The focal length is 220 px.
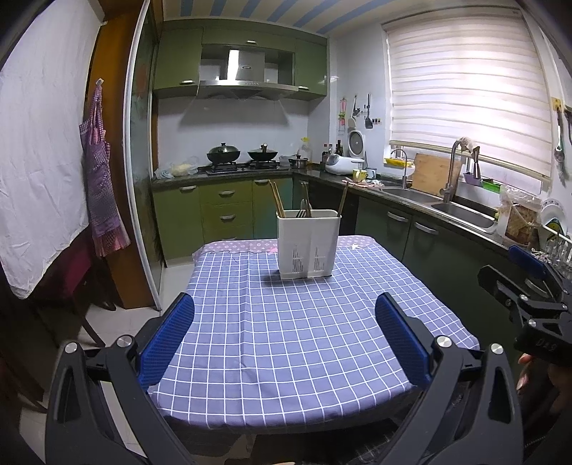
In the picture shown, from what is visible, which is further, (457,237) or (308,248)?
(457,237)

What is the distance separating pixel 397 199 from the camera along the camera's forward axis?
1030mm

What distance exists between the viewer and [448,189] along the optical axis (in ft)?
3.42

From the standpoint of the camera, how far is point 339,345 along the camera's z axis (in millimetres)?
338

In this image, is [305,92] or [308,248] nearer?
[308,248]

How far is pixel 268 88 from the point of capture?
1.73 metres

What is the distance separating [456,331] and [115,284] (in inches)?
69.29

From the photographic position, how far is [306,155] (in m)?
2.47

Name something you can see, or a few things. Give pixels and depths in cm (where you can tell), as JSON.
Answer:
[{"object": "dish rack", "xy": [558, 246]}, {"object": "tabletop", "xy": [286, 343], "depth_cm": 34.8}]

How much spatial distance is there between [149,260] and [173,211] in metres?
0.52

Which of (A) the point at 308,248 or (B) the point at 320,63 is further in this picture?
(B) the point at 320,63

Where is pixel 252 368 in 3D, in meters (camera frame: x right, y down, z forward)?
(-0.048, 0.206, 0.293)

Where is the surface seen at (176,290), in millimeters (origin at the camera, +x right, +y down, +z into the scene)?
(-847, 442, 1556)

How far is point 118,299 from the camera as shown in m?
1.25

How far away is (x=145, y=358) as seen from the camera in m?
0.06

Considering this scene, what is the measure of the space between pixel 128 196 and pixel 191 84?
1177 millimetres

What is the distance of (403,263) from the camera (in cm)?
102.0

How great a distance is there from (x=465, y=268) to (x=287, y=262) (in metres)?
0.77
